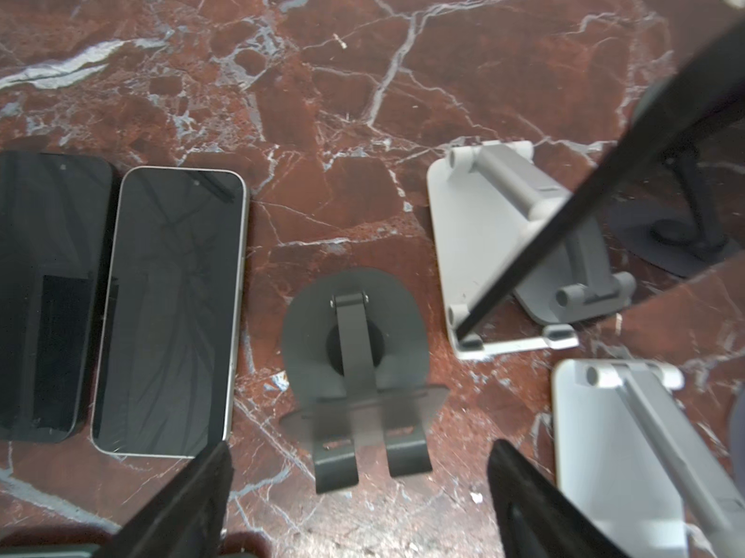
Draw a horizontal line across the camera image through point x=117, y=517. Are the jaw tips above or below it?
Above
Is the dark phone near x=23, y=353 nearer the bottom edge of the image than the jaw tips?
Nope
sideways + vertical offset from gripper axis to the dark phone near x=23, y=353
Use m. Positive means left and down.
(+0.179, +0.021)
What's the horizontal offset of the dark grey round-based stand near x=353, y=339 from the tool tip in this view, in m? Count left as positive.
+0.003
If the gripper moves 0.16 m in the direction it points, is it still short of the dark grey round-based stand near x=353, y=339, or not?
Nope
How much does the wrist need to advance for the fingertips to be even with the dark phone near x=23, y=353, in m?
0.071
